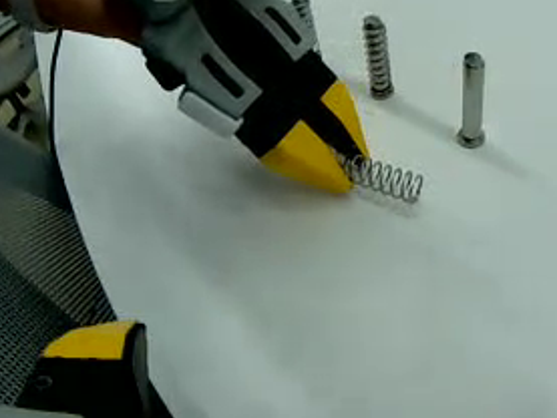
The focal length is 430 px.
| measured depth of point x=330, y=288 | 8.1 inches. |
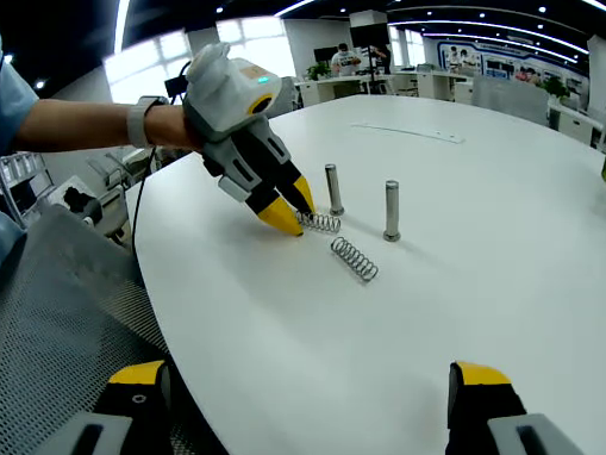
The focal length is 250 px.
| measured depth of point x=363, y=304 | 7.2 inches. |
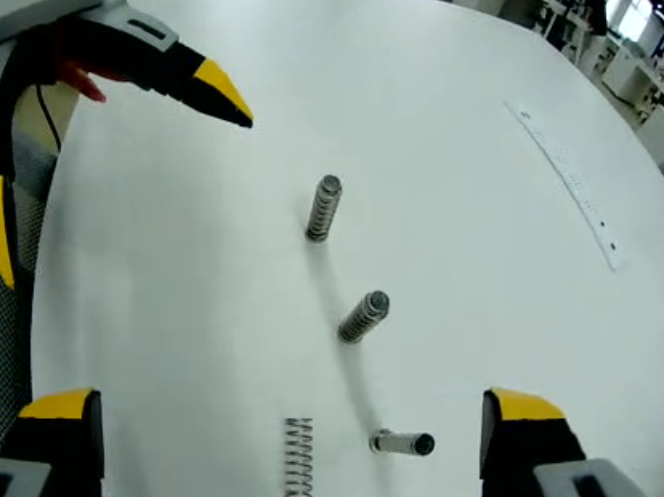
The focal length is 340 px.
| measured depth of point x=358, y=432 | 7.4 inches. |
